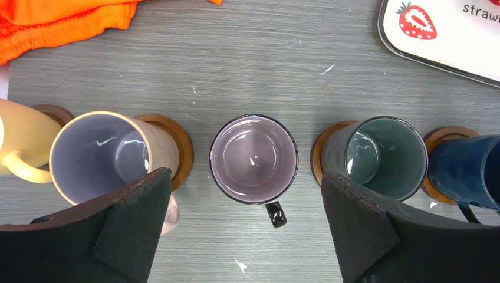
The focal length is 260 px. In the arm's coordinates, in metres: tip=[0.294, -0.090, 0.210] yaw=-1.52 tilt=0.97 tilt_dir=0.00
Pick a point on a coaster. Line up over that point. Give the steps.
Coaster: pixel (183, 135)
Where the gripper would land: (237, 170)
Error right in the image: about -0.071 m
Error up in the image: about 0.045 m
Image right, in the arm's axes = (cos(yaw), sin(yaw)) = (cos(-1.52), sin(-1.52)) = (0.051, -0.999)
Image up, in the arm's axes = (-sin(yaw), cos(yaw)) = (0.999, 0.051)
Move = error right * image right + error up * image up = -0.071 * (0.051, -0.999) + 0.045 * (0.999, 0.051) = (0.041, 0.073) m
New position = tip + move = (0.294, -0.090) + (0.041, 0.073) = (0.335, -0.017) m
Distance to move = sqrt(0.041^2 + 0.073^2) = 0.084 m
Lined up before the move (within 0.02 m)? 0.084 >= 0.02, so no
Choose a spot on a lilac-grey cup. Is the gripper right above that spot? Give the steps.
Lilac-grey cup: pixel (254, 157)
Where the gripper would land: (237, 170)
Error right in the image: about 0.022 m
Error up in the image: about 0.017 m
Image right, in the arm's axes = (cos(yaw), sin(yaw)) = (cos(-1.52), sin(-1.52)) = (0.051, -0.999)
Image up, in the arm's axes = (-sin(yaw), cos(yaw)) = (0.999, 0.051)
Move = error right * image right + error up * image up = 0.022 * (0.051, -0.999) + 0.017 * (0.999, 0.051) = (0.018, -0.021) m
New position = tip + move = (0.294, -0.090) + (0.018, -0.021) = (0.312, -0.111) m
Distance to move = sqrt(0.018^2 + (-0.021)^2) = 0.028 m
Lined up (within 0.02 m)? 0.028 >= 0.02, so no
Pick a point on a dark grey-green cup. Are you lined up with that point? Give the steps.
Dark grey-green cup: pixel (374, 151)
Where the gripper would land: (237, 170)
Error right in the image: about 0.185 m
Error up in the image: about 0.025 m
Image right, in the arm's axes = (cos(yaw), sin(yaw)) = (cos(-1.52), sin(-1.52)) = (0.051, -0.999)
Image up, in the arm's axes = (-sin(yaw), cos(yaw)) = (0.999, 0.051)
Move = error right * image right + error up * image up = 0.185 * (0.051, -0.999) + 0.025 * (0.999, 0.051) = (0.034, -0.184) m
New position = tip + move = (0.294, -0.090) + (0.034, -0.184) = (0.328, -0.274) m
Distance to move = sqrt(0.034^2 + (-0.184)^2) = 0.187 m
Lined up (within 0.02 m)? 0.187 >= 0.02, so no
